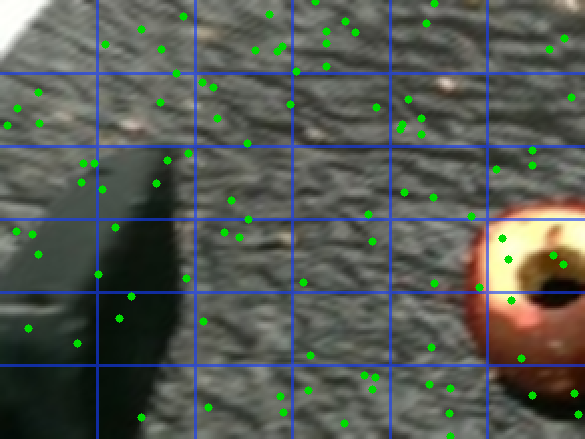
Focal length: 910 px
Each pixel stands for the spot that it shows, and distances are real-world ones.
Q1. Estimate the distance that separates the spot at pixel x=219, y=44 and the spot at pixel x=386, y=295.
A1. 2.9 inches

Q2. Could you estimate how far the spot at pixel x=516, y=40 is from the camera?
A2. 7.0 inches

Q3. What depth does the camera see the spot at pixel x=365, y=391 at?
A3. 6.1 inches

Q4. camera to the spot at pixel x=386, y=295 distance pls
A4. 6.4 inches

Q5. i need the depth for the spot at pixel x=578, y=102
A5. 6.5 inches

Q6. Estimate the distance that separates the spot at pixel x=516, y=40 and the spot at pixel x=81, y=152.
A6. 3.8 inches

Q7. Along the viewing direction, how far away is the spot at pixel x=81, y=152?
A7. 7.9 inches

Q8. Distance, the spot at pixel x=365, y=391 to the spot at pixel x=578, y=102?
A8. 2.6 inches

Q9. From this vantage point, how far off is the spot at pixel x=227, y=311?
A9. 6.8 inches

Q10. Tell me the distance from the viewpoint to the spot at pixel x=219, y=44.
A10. 8.0 inches

